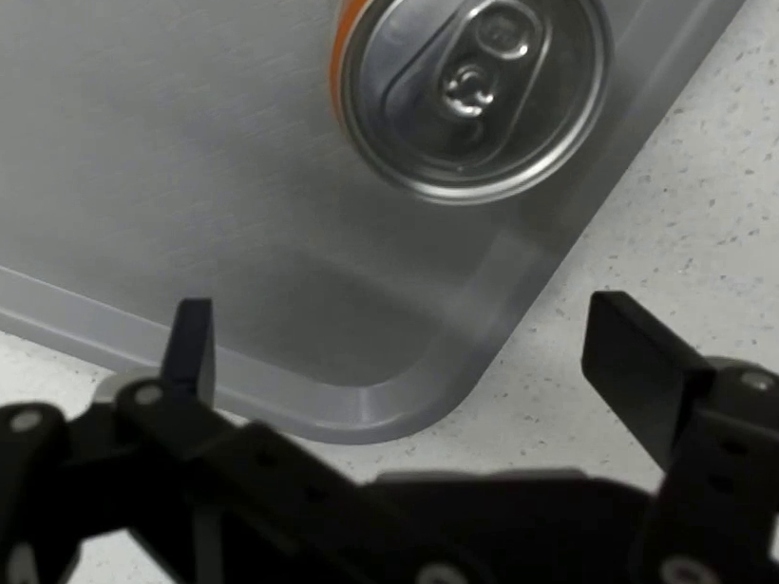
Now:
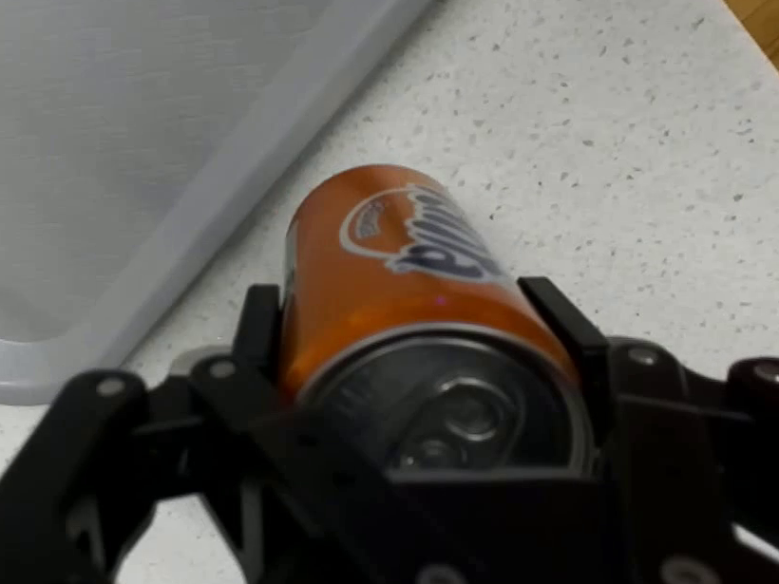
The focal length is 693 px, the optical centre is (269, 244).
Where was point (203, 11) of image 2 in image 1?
hidden
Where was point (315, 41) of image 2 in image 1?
[622, 55]
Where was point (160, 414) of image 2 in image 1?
on the gripper
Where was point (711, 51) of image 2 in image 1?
out of view
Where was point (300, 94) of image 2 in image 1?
[621, 108]
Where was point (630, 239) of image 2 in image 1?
out of view
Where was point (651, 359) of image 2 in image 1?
on the gripper
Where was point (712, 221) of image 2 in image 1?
out of view
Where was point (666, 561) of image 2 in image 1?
on the gripper
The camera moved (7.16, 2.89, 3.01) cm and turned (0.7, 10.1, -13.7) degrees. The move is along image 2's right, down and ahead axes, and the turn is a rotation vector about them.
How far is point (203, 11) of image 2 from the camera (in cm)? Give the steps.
In image 1: hidden, so can't triangulate
Estimated depth ≈ 22.0 cm
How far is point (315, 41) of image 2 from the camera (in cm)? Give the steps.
In image 1: (622, 55)
Lens distortion: small
With the camera's turn undone = (622, 55) rotated by (-0.7, -10.1, 13.7) degrees = (510, 146)
Shift in x = 510 - 315 = 195 px
Pixels from centre = 510 - 269 = 241 px
Depth = (focal length · move right - pixels from centre · move ahead) / shift = (693 · 7.16 - 241 · 3.01) / 195 = (4961.88 - 725.41) / 195 = 4236.47 / 195 = 21.7 cm
